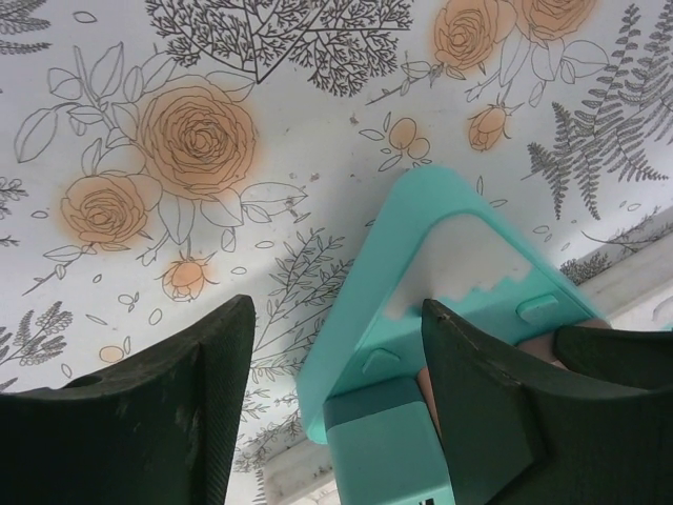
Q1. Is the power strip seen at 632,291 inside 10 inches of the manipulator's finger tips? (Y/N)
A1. Y

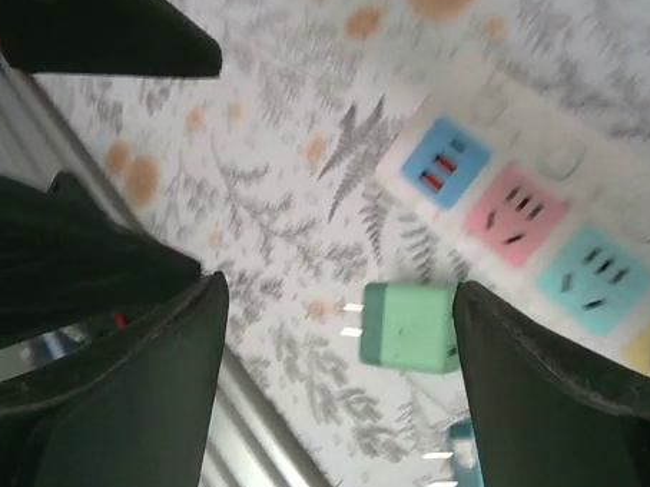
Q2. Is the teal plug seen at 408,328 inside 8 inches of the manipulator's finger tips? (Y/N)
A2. Y

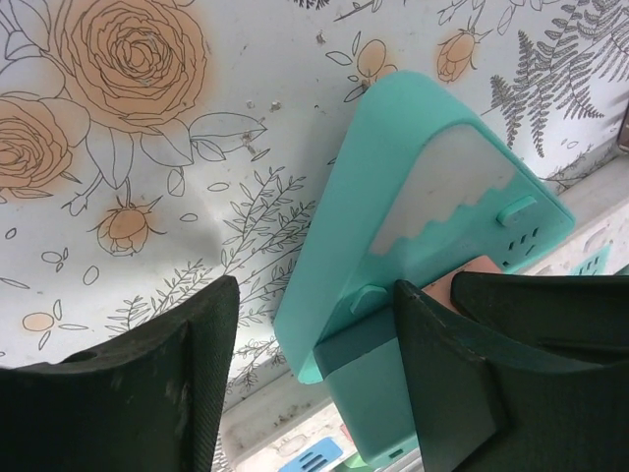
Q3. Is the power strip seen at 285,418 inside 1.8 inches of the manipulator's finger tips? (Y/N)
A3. N

